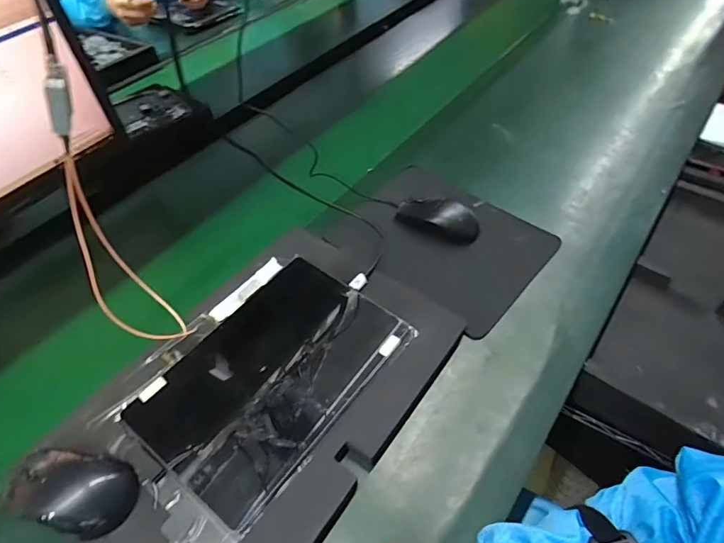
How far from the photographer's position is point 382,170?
75.4 centimetres

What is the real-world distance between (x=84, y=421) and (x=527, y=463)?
1.398 ft

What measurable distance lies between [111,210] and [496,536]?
29.42 inches

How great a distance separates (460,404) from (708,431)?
0.251m

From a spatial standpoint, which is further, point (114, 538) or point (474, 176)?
point (474, 176)

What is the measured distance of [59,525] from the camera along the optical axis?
1.177ft

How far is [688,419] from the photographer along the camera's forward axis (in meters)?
0.451

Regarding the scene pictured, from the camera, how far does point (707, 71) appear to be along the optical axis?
0.803 m

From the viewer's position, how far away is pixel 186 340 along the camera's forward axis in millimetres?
473

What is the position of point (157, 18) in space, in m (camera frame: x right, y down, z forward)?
(-0.481, -0.592, 1.064)

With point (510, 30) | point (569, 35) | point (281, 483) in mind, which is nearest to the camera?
point (281, 483)

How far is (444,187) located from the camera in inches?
30.67

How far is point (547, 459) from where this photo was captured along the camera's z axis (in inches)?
34.99

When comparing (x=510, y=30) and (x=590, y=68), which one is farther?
(x=590, y=68)

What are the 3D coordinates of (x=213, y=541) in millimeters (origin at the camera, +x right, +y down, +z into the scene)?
(-122, 222, 353)

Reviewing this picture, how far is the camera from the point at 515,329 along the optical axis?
50.2 centimetres

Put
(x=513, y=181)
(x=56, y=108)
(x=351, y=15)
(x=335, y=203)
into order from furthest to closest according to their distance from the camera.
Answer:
1. (x=351, y=15)
2. (x=513, y=181)
3. (x=335, y=203)
4. (x=56, y=108)

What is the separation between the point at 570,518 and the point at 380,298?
0.877 feet

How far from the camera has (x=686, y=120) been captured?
664mm

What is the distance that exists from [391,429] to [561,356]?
21.1 cm

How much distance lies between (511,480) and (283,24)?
121.2 cm

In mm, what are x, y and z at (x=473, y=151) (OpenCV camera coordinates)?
(199, -214, 798)

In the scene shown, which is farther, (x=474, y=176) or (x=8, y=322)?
(x=474, y=176)
